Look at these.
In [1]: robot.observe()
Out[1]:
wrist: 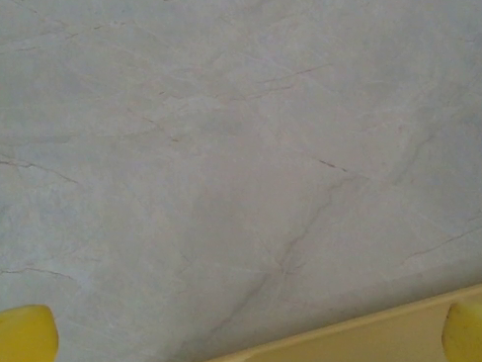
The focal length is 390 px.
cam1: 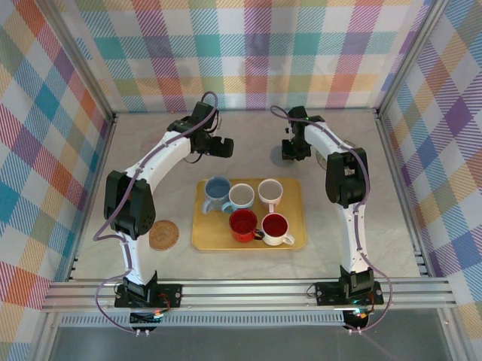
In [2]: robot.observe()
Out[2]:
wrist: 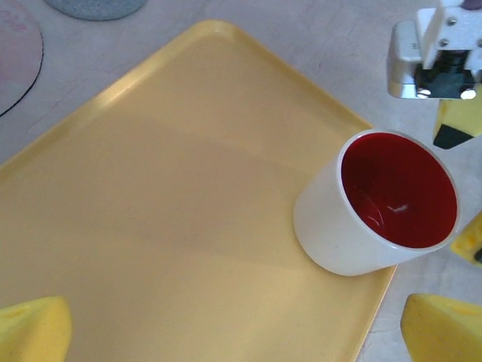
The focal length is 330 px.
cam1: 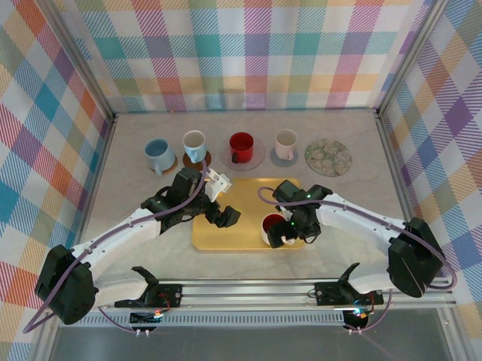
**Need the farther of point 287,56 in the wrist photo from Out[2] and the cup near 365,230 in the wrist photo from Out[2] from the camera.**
Point 287,56 in the wrist photo from Out[2].

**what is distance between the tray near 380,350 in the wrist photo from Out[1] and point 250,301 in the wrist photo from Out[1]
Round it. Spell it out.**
Eight centimetres.

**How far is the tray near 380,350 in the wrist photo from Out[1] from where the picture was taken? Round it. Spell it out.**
Twenty-two centimetres.

